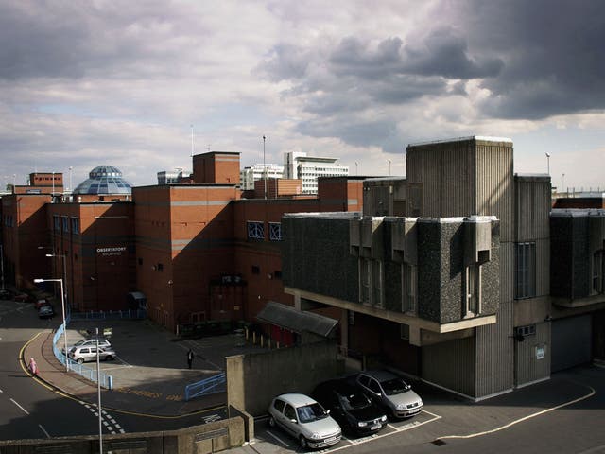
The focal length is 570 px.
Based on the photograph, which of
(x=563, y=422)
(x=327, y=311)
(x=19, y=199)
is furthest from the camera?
(x=19, y=199)

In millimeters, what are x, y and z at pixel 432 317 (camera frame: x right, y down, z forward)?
(5518, 3832, 24031)

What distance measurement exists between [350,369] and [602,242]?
14.9m

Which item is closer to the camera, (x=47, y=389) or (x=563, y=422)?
(x=563, y=422)

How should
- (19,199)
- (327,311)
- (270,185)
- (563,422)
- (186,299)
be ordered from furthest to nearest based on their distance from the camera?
(19,199) > (270,185) > (186,299) > (327,311) > (563,422)

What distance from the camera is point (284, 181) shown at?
210 feet

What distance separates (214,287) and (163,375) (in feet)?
51.0

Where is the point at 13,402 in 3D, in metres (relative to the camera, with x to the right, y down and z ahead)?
(-16.03, 9.73, 31.42)

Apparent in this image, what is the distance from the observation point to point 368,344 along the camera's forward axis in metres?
33.7

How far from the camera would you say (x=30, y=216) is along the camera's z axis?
79.2 meters

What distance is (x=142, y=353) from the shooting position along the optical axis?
43469 millimetres

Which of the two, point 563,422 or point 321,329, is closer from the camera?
point 563,422

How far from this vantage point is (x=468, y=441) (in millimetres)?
22266

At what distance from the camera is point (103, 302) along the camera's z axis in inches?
2376

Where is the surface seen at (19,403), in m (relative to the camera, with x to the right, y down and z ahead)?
(-15.64, 9.74, 31.27)

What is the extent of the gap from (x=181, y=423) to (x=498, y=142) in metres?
20.2

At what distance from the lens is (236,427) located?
23.3m

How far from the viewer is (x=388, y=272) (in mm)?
26406

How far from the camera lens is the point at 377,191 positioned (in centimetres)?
3192

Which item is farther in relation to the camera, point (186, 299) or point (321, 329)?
point (186, 299)

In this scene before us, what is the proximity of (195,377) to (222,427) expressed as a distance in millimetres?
13660

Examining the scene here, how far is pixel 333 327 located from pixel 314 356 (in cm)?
293

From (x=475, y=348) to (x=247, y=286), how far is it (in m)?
28.1
